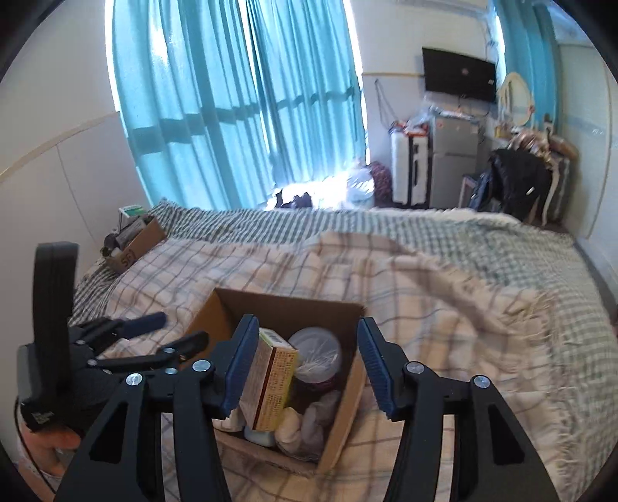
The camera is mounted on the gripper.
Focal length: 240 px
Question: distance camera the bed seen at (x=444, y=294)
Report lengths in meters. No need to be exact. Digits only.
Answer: 0.33

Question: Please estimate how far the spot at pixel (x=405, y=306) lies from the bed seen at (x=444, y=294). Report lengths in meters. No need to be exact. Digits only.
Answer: 0.07

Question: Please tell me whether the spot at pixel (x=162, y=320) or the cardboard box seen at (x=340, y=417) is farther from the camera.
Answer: spot at pixel (x=162, y=320)

